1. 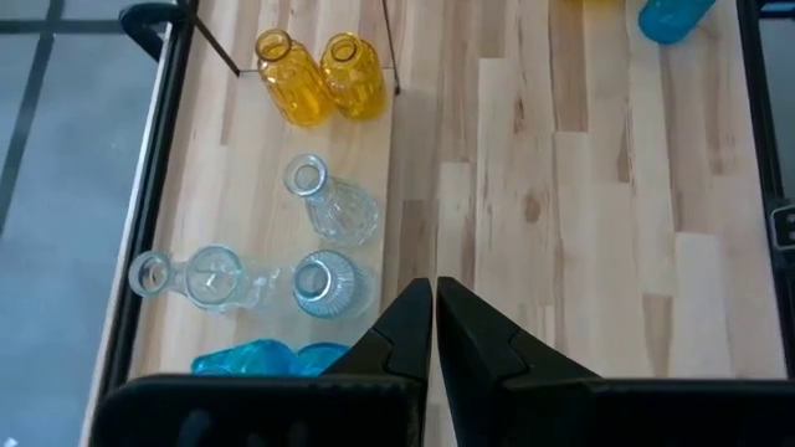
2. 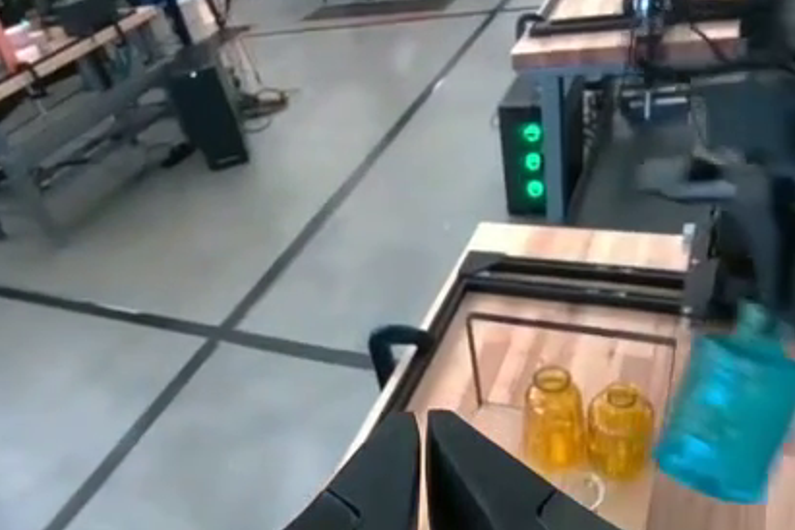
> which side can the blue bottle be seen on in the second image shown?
Right.
